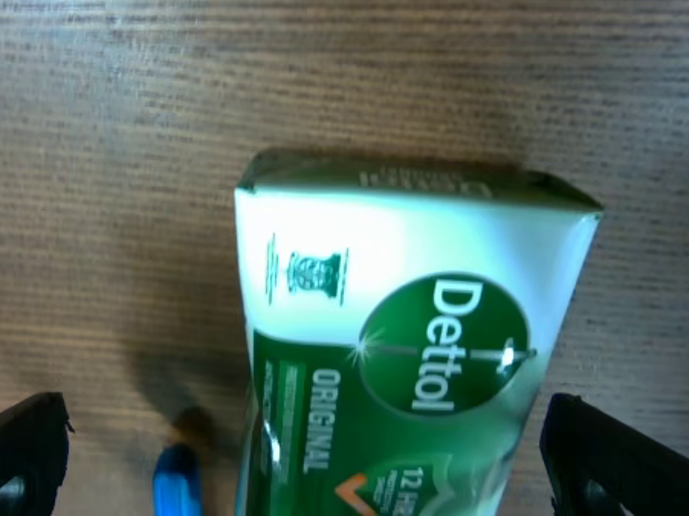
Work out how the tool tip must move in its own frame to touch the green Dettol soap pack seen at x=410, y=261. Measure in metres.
0.017 m to the right, 0.036 m up, 0.003 m back

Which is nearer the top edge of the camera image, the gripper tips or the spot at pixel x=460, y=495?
the gripper tips

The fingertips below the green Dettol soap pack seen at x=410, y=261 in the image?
yes

